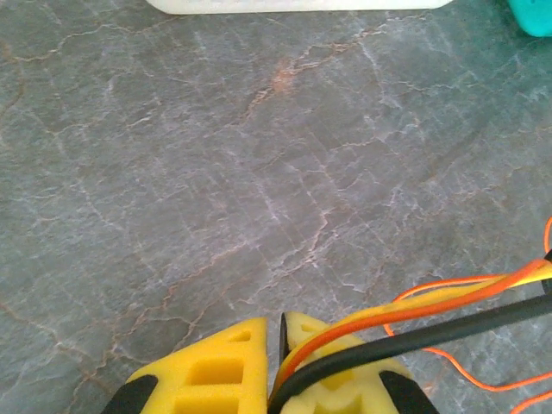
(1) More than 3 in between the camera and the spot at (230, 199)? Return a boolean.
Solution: true
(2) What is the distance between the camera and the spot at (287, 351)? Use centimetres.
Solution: roughly 7.2 cm
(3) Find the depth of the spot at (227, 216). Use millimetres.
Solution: roughly 146 mm
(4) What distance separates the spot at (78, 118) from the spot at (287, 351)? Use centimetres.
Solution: roughly 12.2 cm
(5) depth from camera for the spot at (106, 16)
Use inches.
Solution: roughly 5.8 in
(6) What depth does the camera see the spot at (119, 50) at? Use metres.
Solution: roughly 0.147 m
